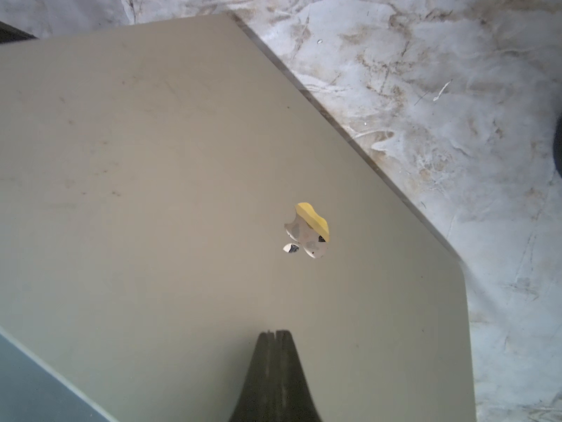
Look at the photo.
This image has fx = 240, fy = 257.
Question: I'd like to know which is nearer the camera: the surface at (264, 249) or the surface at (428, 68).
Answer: the surface at (264, 249)

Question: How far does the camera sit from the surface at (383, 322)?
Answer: around 14.7cm

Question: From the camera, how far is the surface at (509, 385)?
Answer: around 26.8cm

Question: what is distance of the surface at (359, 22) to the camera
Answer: around 19.6cm

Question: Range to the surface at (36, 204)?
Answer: around 7.4cm

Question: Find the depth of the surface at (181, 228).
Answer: around 9.7cm

